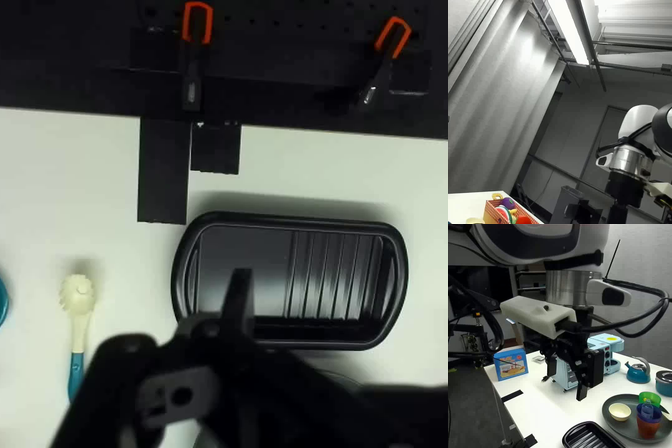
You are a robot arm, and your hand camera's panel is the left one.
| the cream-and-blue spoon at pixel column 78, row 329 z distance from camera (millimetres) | 513 |
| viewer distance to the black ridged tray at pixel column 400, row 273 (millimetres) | 483 |
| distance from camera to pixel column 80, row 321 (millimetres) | 512 |
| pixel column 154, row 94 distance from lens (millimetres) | 1200 |
